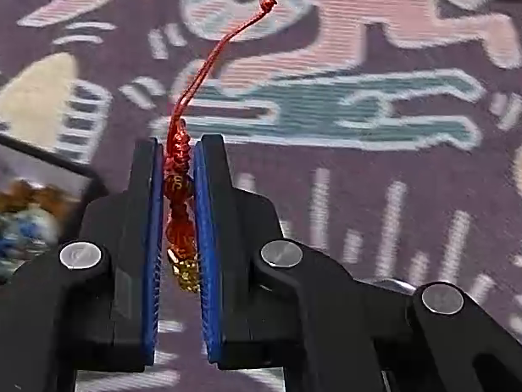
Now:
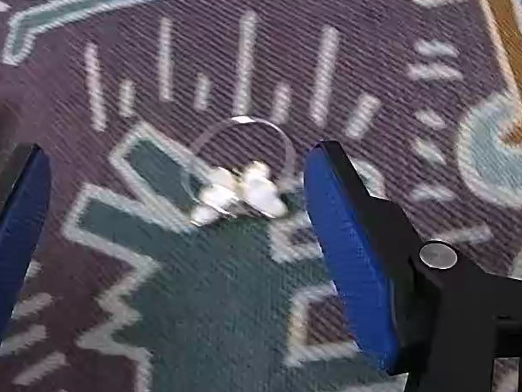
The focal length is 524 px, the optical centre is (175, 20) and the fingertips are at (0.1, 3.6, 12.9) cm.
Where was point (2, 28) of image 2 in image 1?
[143, 126]
